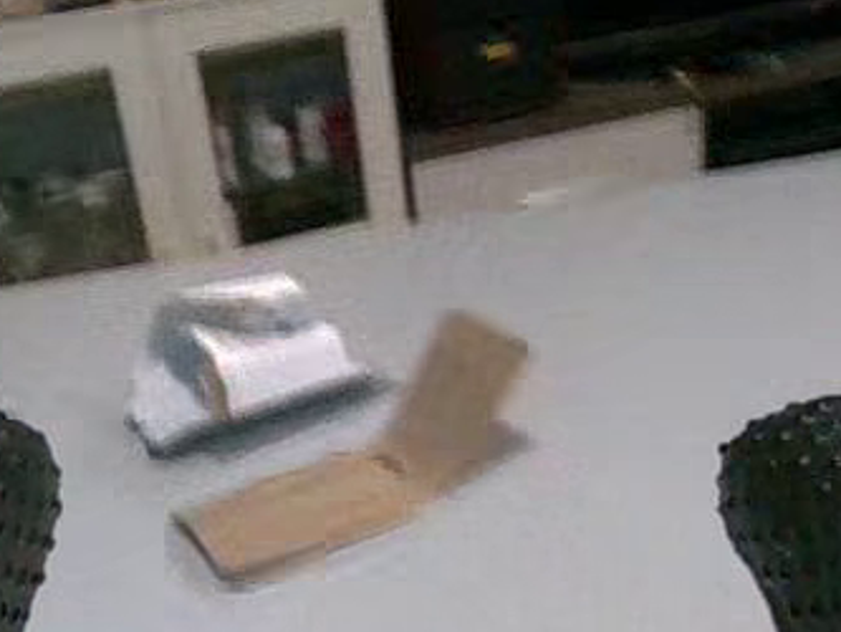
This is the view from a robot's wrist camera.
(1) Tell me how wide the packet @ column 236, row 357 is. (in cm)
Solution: 6.5
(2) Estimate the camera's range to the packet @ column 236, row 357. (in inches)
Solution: 16.7
